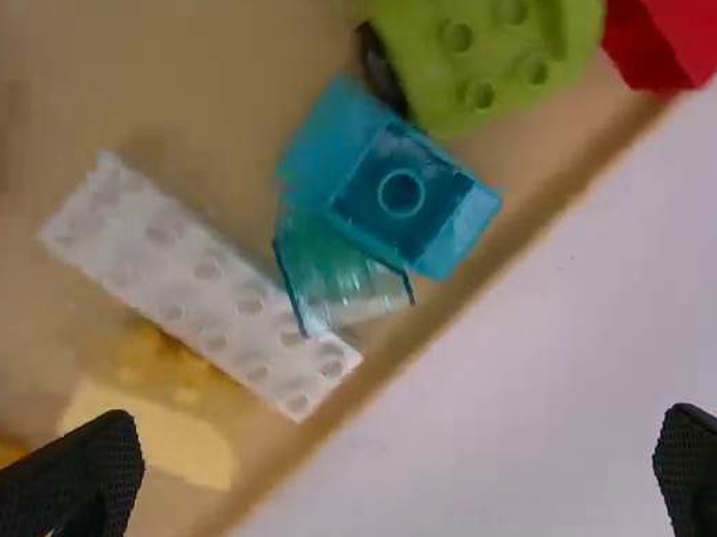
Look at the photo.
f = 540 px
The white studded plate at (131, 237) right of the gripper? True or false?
False.

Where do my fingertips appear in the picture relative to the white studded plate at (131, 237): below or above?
Below.

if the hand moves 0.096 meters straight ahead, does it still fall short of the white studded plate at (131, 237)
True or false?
False.

